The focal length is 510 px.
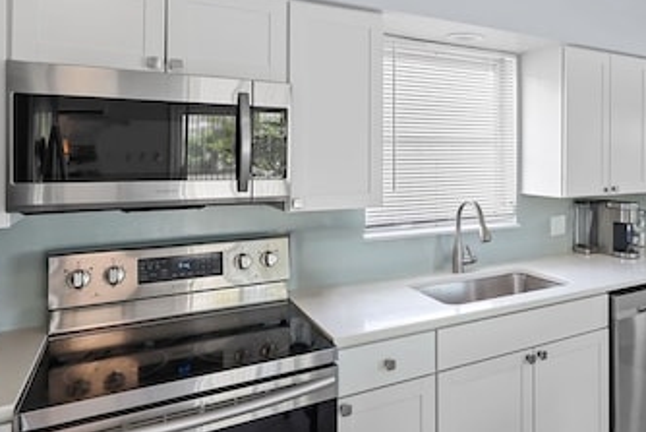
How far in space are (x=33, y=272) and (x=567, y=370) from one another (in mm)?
2093

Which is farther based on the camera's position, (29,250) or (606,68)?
(606,68)

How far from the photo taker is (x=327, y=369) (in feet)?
5.73

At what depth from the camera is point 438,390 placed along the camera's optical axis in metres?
1.92

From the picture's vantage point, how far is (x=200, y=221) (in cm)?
219

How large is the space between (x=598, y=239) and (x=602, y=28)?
126 centimetres

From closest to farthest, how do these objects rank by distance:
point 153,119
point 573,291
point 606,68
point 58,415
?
point 58,415, point 153,119, point 573,291, point 606,68

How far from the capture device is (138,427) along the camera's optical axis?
1.55m

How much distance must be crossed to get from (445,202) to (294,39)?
4.01 ft

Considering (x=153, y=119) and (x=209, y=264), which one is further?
(x=209, y=264)

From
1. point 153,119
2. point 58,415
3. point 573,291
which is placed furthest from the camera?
point 573,291

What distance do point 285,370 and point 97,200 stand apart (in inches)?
30.0

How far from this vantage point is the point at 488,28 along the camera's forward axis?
2218mm

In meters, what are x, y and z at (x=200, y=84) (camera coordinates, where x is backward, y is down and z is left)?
(-1.80, -0.44, 0.38)

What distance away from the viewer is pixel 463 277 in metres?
2.50

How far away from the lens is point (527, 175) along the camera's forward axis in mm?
2737

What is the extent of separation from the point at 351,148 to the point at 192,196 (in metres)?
0.62

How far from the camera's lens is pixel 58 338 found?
1.98m

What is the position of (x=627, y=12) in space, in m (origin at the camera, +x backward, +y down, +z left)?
(-2.52, -1.15, -1.71)

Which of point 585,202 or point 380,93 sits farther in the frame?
point 585,202

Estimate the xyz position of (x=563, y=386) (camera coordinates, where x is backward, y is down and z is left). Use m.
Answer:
(-2.14, 0.75, -1.06)

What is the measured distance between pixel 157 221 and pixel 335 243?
2.39 feet

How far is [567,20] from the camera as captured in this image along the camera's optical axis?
237 centimetres
